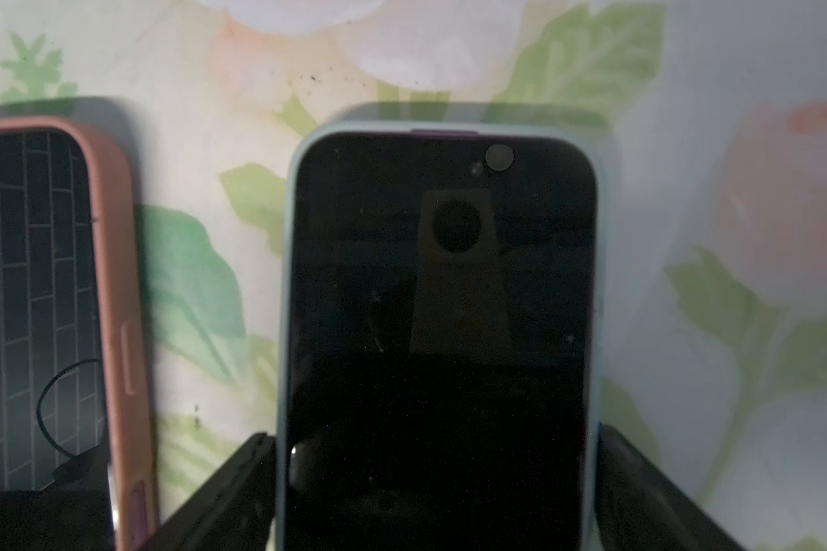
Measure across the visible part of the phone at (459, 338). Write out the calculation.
Actual span ≈ 7.1 cm
Edges: (282, 336), (596, 341)
Apparent span = √((596 - 282)² + (341 - 336)²) = 314 px
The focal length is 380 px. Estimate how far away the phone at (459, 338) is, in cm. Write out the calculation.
Distance = focal length × actual span / apparent span = 380 × 7.1 / 314 = 8.6 cm
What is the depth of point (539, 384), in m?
0.09
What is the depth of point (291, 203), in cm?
8.7
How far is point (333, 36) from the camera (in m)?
0.10
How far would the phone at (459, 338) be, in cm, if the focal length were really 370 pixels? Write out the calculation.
Distance = focal length × actual span / apparent span = 370 × 7.1 / 314 = 8.4 cm
